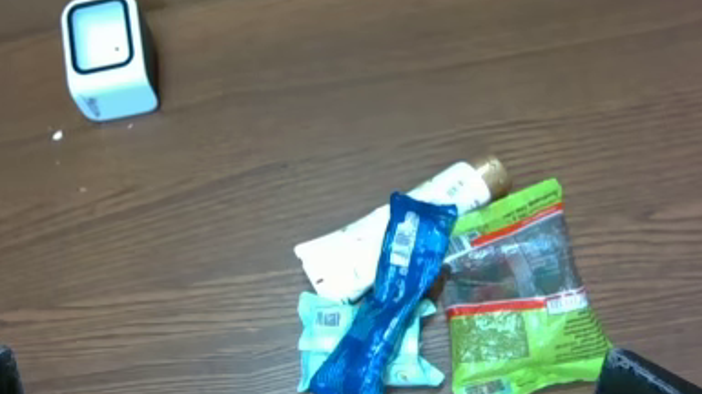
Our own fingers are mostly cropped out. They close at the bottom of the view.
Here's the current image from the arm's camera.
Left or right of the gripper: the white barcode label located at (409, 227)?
Right, as far as I can tell.
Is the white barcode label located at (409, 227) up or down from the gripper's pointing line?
You'd move down.
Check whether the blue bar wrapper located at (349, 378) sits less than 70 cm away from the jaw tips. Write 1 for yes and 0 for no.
1
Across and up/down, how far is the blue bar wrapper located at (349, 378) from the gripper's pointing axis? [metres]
It's 0.033 m to the right and 0.276 m down.
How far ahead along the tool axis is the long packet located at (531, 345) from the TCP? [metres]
Looks like 0.308 m.
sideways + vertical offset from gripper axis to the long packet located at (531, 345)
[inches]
The sideways and vertical offset from the gripper's axis to the long packet located at (531, 345) is 7.2 in to the right and 10.5 in down.
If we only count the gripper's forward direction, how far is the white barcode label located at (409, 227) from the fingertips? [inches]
Something like 14.6 in.
